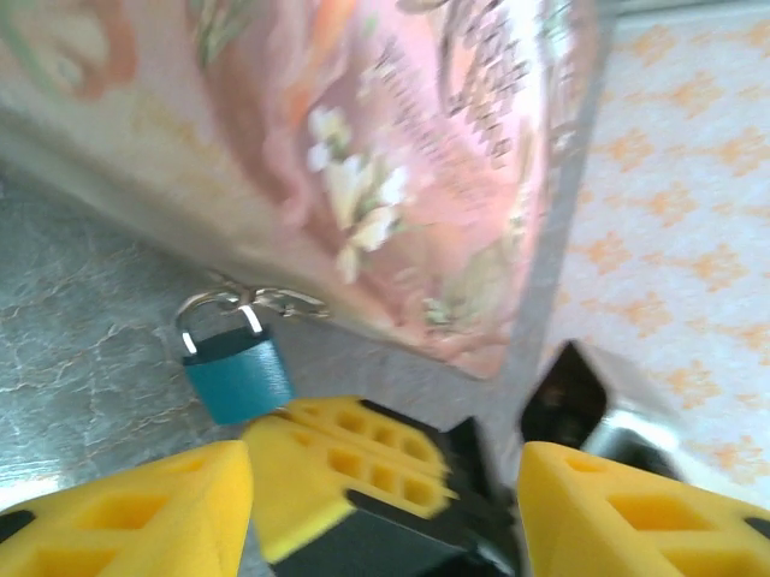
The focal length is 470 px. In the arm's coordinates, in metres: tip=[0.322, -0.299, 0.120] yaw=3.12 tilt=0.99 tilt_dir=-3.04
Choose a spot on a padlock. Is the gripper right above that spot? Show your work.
Padlock: pixel (236, 373)
Going straight down, the gripper lands at: (211, 385)
Gap right in the picture ~ 0.005 m
Gap up in the picture ~ 0.003 m
Picture right, in the arm's axes = (cos(yaw), sin(yaw)) = (cos(3.12), sin(3.12)) = (-1.000, 0.022)
Picture up, in the arm's axes = (-sin(yaw), cos(yaw)) = (-0.022, -1.000)
Move = gap right * picture right + gap up * picture up = 0.005 * (-1.000, 0.022) + 0.003 * (-0.022, -1.000) = (-0.005, -0.003) m
New position = tip + move = (0.322, -0.299) + (-0.005, -0.003) = (0.317, -0.302) m
Length of the move = sqrt((-0.005)**2 + (-0.003)**2) = 0.006 m
Lined up (within 0.02 m)? 0.006 < 0.02, so yes
